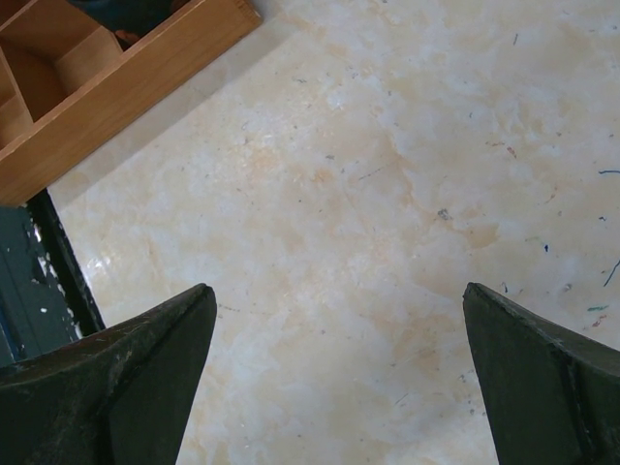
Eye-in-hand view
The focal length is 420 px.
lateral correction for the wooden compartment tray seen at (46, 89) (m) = 0.233 left
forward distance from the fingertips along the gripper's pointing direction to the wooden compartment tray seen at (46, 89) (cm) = 21.5
